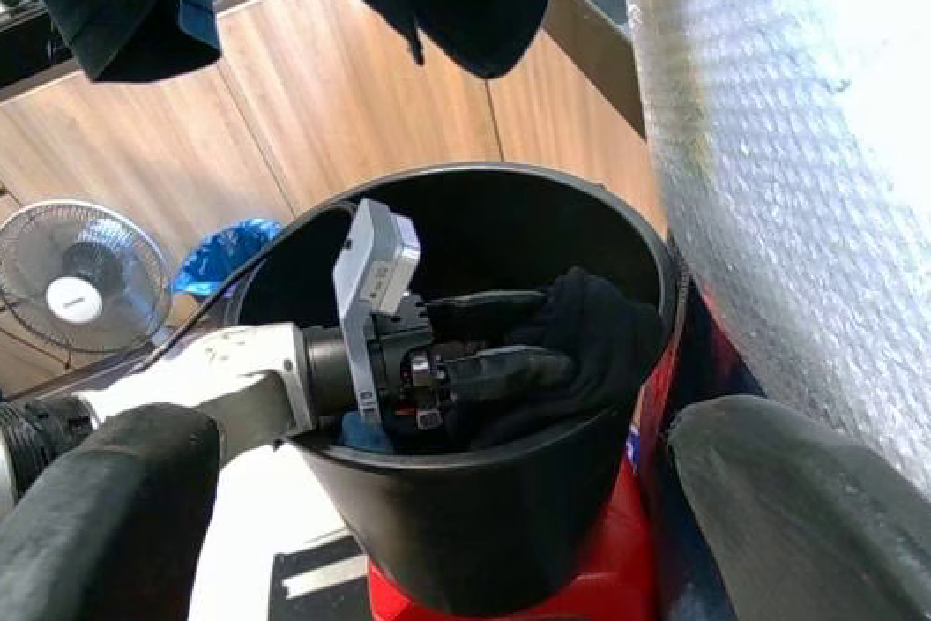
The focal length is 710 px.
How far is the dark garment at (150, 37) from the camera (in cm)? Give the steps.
True size ~ 11.0 cm
Endpoints: (64, 37), (217, 37)
Apparent size = 217 - 64 = 153 px
Depth = focal length * true size / apparent size = 710 * 11.0 / 153 = 51.0 cm
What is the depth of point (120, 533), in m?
0.067
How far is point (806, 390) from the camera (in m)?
0.279
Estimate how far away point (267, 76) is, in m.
1.283
